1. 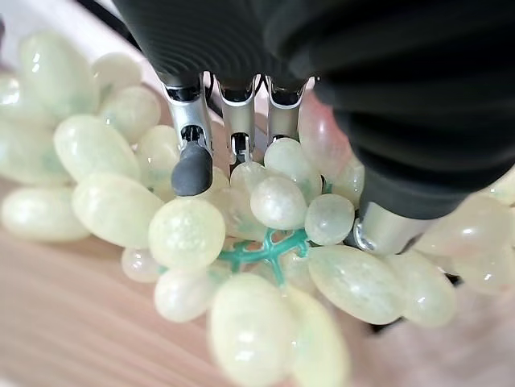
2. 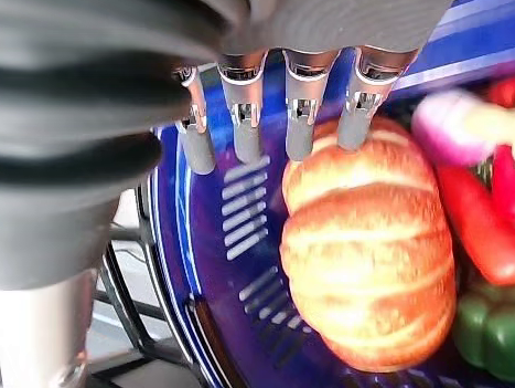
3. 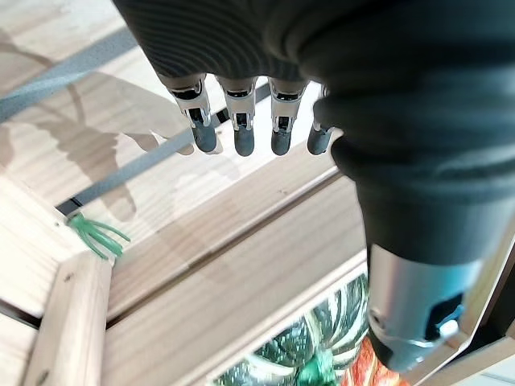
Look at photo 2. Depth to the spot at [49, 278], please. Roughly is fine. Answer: 6 centimetres.
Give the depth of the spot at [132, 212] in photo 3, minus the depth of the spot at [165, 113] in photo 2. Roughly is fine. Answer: 16 centimetres.
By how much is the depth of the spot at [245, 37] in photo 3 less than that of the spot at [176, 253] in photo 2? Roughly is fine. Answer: 23 centimetres.
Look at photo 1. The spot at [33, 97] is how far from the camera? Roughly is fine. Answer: 10 centimetres.
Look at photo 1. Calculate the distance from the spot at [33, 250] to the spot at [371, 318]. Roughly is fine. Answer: 14 centimetres.
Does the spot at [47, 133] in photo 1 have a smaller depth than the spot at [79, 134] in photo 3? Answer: Yes.
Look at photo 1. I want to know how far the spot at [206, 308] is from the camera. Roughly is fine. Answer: 9 centimetres.
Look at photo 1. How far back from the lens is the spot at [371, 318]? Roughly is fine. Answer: 9 centimetres.
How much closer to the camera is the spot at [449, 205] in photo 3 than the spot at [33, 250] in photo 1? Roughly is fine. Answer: 6 centimetres.
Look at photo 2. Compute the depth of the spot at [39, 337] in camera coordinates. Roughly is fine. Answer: 6 centimetres.
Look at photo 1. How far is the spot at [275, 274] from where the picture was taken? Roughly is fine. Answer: 10 centimetres.
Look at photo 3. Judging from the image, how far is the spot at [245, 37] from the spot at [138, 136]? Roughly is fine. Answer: 16 centimetres.
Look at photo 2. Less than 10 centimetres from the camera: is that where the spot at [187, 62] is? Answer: Yes.
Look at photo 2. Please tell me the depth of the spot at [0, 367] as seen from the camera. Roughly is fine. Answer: 6 centimetres.
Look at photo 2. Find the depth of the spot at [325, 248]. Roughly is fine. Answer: 26 centimetres.
